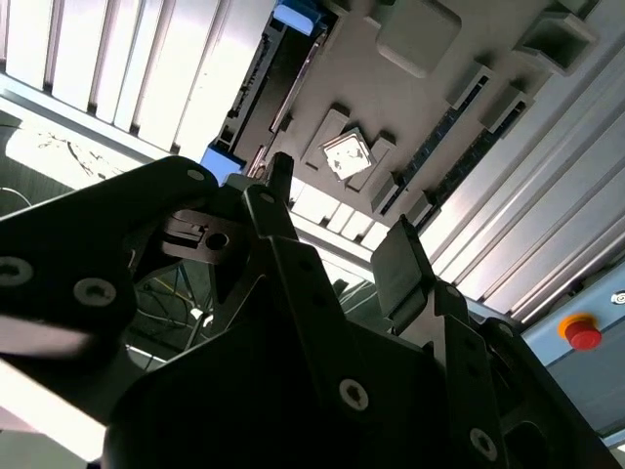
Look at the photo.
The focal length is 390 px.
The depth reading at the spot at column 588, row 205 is 14.2 in.
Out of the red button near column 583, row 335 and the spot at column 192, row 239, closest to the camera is the spot at column 192, row 239.
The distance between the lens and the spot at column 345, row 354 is 2.8 in.
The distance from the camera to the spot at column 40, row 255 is 2.5 in.
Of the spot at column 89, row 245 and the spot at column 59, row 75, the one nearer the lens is the spot at column 89, row 245.
